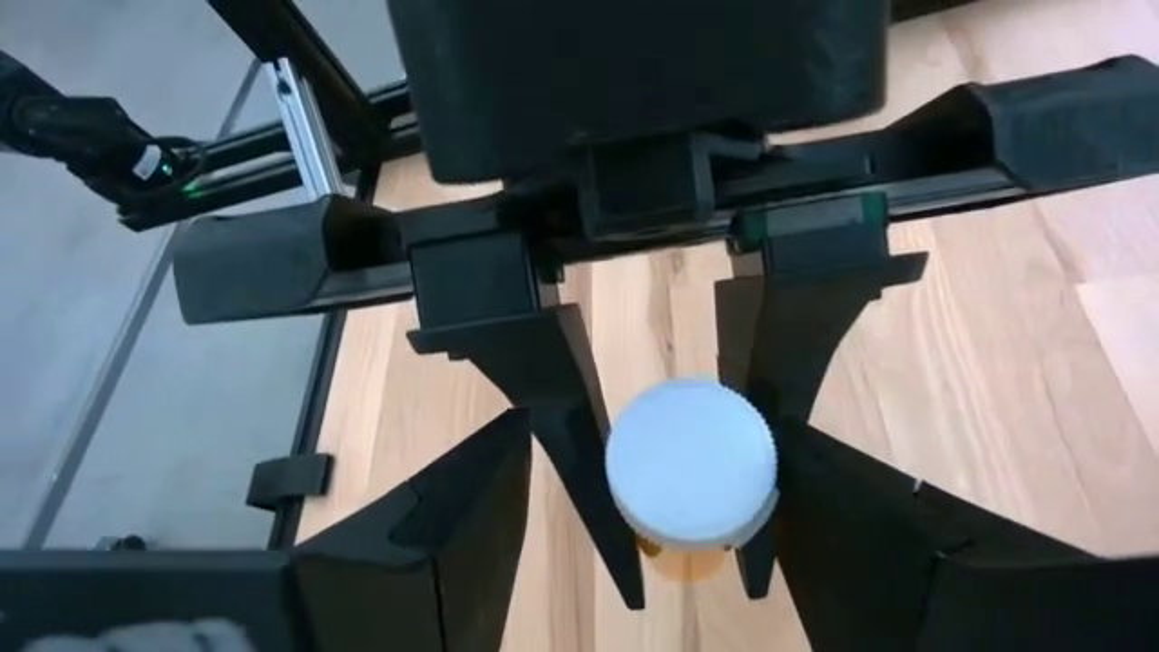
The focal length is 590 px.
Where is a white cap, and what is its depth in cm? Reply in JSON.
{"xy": [690, 460], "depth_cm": 8.7}
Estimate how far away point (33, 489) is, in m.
1.623
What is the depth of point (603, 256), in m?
0.126
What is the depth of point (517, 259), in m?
0.109
